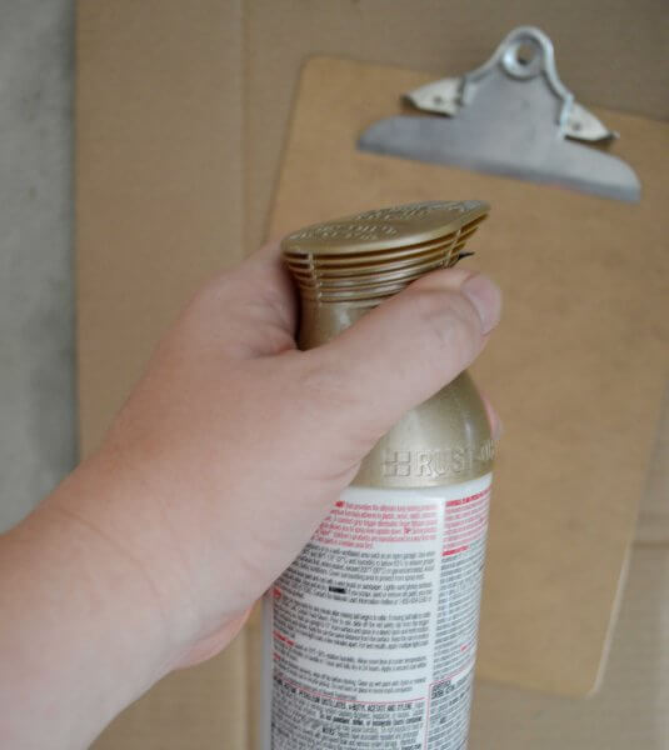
- the can cap z distance from camera: 14.2 inches
- the clipboard metal clip at (508, 124) camera depth: 20.9 inches
- greater camera distance (the spot at (594, 28), the spot at (432, 434)): the spot at (594, 28)
- the spot at (513, 179) depth (from camera): 21.0 inches
- the spot at (537, 341) camera range: 21.2 inches
- distance from the can cap at (379, 250) to the clipboard metal clip at (508, 124): 7.9 inches
